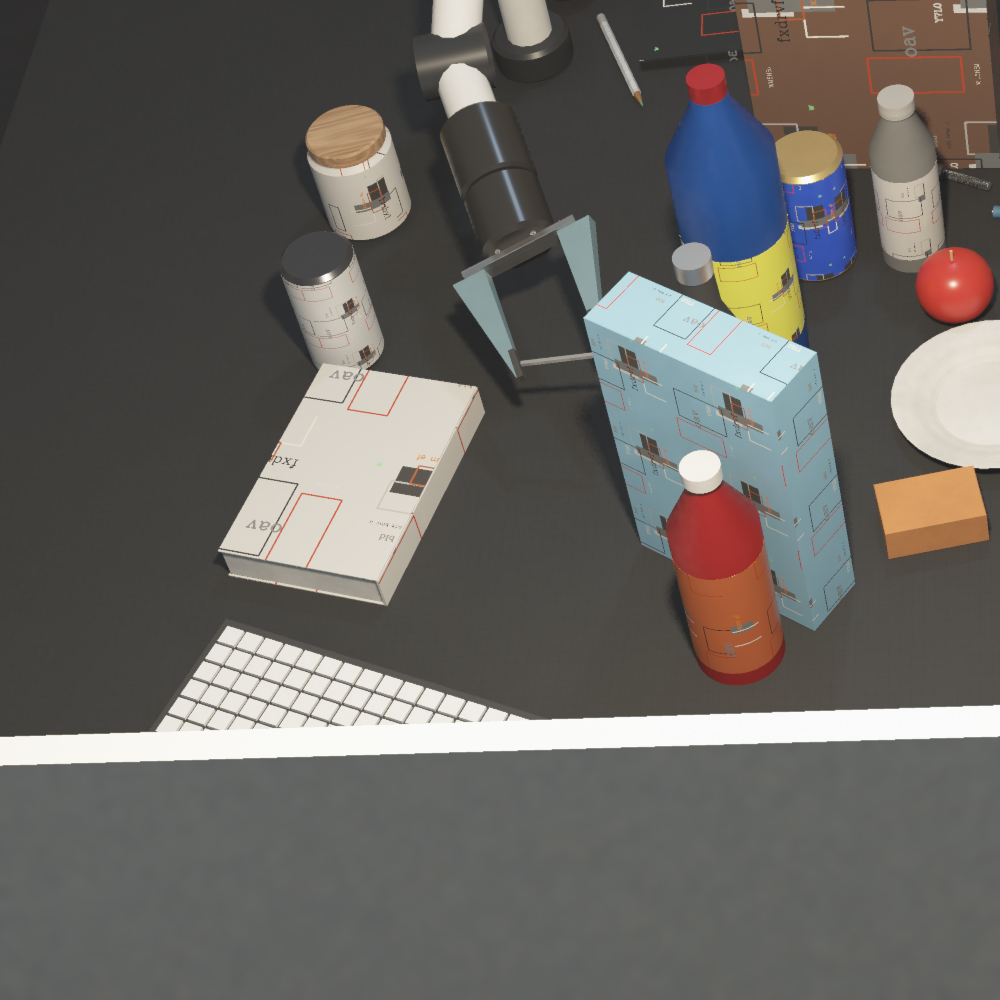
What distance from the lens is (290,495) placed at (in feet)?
7.35

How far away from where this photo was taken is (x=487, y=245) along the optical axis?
2.23 m

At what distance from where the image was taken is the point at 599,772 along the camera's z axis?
1.48 metres

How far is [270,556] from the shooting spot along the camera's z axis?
2200mm

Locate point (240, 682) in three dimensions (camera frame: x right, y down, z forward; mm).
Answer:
(-207, 146, 2138)

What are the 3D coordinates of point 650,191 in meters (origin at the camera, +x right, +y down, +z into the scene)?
(0.137, -0.281, 2.445)

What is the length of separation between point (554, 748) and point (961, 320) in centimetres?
89.3

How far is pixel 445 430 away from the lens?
225.3 centimetres

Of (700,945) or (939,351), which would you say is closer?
(700,945)

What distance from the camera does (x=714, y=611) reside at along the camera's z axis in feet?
6.53

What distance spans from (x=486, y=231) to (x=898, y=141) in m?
0.35

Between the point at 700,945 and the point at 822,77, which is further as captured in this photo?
the point at 822,77

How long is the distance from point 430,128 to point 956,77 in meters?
0.53

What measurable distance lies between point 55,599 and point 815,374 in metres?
0.71

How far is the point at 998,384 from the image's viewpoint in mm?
2199

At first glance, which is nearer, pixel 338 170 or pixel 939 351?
pixel 939 351

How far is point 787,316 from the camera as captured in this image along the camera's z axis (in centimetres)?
220.3
